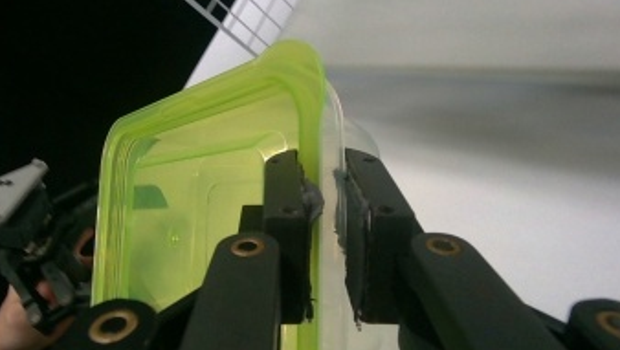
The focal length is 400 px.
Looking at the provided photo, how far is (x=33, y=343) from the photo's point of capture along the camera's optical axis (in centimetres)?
33.9

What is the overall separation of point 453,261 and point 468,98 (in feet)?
0.638

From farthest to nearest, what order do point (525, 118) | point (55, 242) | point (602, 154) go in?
point (55, 242) → point (525, 118) → point (602, 154)

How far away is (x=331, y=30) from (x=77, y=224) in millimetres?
274

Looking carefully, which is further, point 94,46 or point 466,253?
point 94,46

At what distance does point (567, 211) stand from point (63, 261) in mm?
337

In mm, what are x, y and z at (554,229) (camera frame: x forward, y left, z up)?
(183, -108, -24)

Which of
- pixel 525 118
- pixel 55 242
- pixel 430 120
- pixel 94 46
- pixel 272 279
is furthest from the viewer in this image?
pixel 94 46

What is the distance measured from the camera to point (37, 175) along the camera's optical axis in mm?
295

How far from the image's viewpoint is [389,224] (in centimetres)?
7.9

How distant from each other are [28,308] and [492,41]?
0.354m

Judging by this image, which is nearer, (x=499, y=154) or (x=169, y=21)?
(x=499, y=154)

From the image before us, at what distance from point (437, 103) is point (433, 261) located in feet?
0.665

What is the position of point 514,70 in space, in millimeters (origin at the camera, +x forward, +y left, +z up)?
(213, -107, 55)

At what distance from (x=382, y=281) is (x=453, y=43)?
207mm

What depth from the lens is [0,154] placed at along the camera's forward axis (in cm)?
96.2

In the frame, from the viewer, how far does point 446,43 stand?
249 millimetres

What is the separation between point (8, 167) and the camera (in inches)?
38.54

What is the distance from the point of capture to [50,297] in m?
0.288

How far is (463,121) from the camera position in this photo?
236mm

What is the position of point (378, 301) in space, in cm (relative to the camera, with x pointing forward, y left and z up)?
(8.1, -1.3, -2.5)

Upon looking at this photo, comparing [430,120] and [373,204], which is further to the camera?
[430,120]

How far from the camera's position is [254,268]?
66 millimetres
